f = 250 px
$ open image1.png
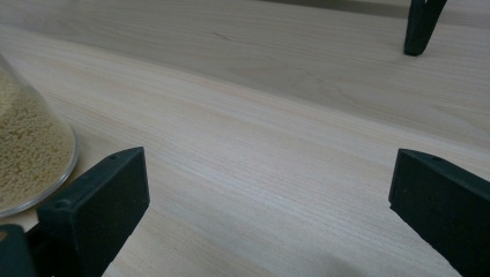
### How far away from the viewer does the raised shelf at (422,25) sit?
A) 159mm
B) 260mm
B

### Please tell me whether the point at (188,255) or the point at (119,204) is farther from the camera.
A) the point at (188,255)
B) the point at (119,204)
A

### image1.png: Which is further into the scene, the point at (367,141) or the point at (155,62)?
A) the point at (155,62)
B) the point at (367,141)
A

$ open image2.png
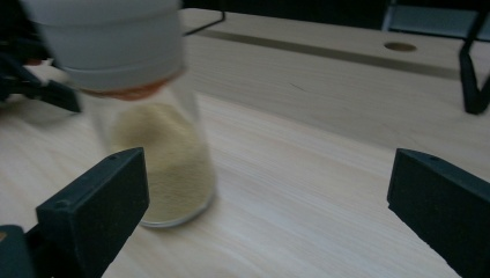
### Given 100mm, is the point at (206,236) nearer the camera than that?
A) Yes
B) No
B

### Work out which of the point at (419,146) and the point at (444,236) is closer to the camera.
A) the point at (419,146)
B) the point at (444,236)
B

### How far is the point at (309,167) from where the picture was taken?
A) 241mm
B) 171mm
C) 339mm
A

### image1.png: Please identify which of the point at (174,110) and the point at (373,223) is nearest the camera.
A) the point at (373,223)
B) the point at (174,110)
A

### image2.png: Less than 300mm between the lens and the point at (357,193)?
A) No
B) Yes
B

